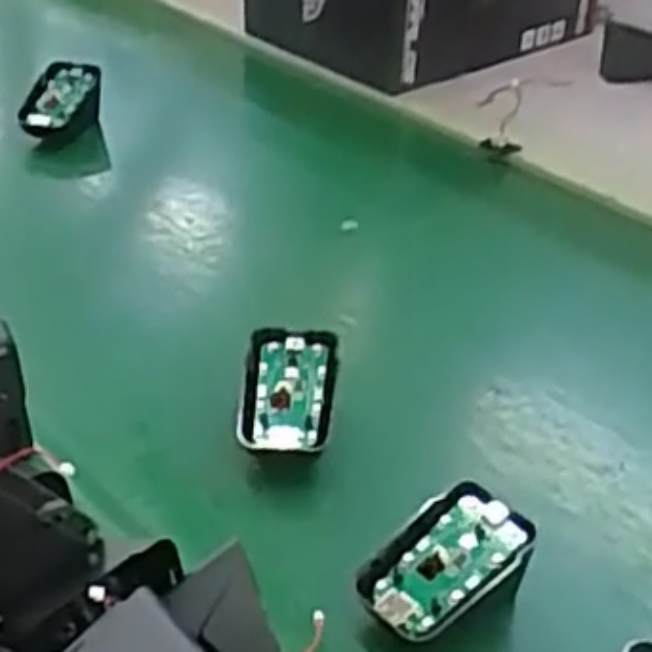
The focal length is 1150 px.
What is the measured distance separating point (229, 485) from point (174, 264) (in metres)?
0.74

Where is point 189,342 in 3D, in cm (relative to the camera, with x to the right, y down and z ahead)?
(-15.2, 1.8, 127.4)

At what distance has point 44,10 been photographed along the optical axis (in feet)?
4.03

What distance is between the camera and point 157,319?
1.29m

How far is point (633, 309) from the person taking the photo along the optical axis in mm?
689

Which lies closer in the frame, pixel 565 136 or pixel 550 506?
pixel 550 506

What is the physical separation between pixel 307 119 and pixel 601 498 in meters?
0.51

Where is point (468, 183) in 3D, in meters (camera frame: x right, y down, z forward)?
(0.103, -0.103, 0.852)

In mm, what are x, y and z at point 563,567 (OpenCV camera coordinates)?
(99, 101, 485)

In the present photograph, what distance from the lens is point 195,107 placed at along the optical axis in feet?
3.72

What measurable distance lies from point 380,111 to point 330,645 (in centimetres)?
52.2

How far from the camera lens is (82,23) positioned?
122.1 centimetres

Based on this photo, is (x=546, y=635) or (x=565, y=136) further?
(x=565, y=136)

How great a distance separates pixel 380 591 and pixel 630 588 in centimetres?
10.8

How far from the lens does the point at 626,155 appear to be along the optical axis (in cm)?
83.2

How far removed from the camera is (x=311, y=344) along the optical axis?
0.56 m

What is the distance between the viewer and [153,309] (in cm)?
129.1

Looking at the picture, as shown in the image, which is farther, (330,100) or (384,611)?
(330,100)

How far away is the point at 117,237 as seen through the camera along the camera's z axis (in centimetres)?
129.3

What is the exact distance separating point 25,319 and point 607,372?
0.92 m

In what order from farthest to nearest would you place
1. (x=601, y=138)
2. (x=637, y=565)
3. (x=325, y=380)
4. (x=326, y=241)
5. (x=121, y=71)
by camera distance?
(x=121, y=71), (x=326, y=241), (x=601, y=138), (x=325, y=380), (x=637, y=565)

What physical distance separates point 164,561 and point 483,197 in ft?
1.60

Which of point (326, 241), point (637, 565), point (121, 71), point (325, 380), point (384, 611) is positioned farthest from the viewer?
point (121, 71)
